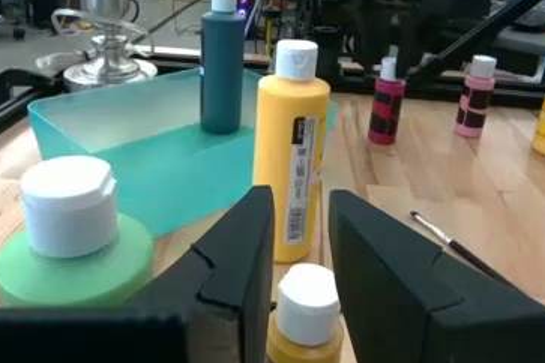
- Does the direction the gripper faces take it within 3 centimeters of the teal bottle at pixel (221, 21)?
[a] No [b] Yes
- a
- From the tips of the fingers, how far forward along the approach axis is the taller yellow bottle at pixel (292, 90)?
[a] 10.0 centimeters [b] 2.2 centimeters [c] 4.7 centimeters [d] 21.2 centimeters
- d
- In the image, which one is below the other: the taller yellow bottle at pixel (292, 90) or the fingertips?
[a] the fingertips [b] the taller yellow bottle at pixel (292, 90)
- a
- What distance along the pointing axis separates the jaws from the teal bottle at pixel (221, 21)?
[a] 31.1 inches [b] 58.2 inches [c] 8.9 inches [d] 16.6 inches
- d
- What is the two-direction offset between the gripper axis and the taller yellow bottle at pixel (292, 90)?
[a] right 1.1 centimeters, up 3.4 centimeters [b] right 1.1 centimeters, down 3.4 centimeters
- b
